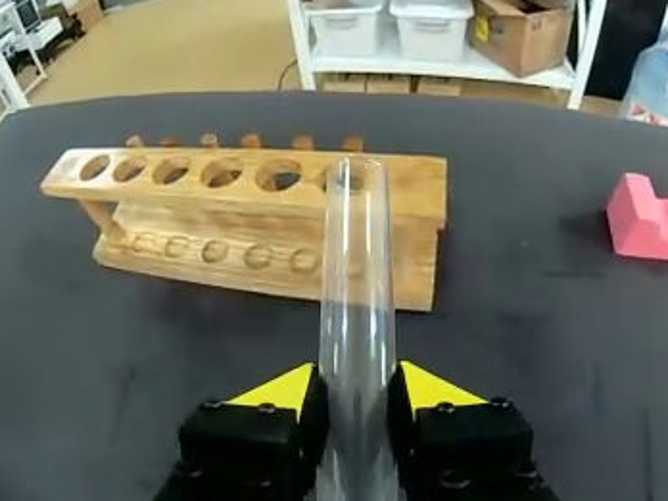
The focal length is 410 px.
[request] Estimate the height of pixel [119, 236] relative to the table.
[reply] Its height is 0.018m.
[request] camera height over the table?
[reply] It's 0.212m up.
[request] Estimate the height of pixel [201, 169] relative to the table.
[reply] Its height is 0.085m.
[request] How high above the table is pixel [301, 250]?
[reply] It's 0.017m up.
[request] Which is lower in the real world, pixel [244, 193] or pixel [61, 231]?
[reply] It's pixel [61, 231].
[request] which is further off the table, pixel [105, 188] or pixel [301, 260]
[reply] Pixel [105, 188] is higher.
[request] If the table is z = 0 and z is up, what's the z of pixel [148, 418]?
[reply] It's 0.000m up.
